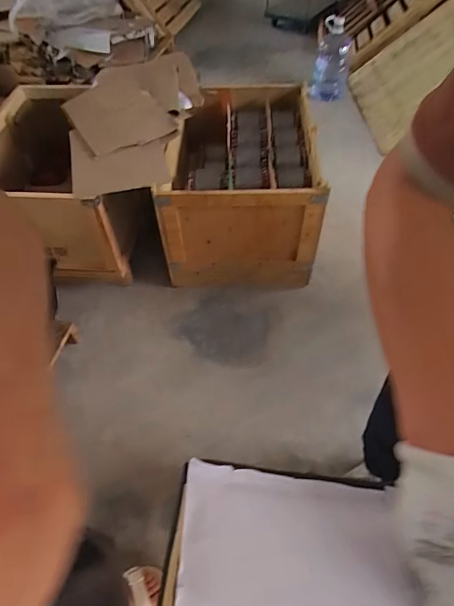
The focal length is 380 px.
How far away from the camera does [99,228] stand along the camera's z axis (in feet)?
5.043

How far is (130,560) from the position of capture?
117.1 centimetres

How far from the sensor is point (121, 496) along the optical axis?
4.258ft

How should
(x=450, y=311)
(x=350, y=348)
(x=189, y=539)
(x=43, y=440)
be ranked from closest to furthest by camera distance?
(x=450, y=311), (x=189, y=539), (x=43, y=440), (x=350, y=348)

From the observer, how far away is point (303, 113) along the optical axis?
5.985 feet

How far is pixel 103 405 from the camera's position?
1.442 metres

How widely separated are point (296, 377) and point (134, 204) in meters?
0.921

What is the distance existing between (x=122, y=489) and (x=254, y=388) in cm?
57.5

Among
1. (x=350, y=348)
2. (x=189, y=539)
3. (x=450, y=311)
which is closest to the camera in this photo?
(x=450, y=311)

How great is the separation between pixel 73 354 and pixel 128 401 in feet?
0.981

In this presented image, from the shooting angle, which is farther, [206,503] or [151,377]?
[151,377]

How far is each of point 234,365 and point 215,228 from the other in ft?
1.857

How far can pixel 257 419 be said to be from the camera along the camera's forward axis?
137.1 centimetres

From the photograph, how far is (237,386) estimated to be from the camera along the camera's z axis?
1.444 metres

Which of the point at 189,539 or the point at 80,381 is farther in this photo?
the point at 80,381

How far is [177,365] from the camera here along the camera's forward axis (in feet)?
5.031

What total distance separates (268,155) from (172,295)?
77.1cm

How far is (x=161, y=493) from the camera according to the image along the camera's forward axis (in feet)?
4.218

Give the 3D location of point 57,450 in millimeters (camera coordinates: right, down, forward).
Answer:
(-616, 534, 1389)

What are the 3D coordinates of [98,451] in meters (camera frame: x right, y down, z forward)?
(-0.463, 0.536, 1.382)

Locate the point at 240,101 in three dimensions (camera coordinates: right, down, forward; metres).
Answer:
(0.074, -1.092, 2.076)

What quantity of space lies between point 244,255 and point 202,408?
2.228 feet

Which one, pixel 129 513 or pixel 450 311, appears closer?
pixel 450 311
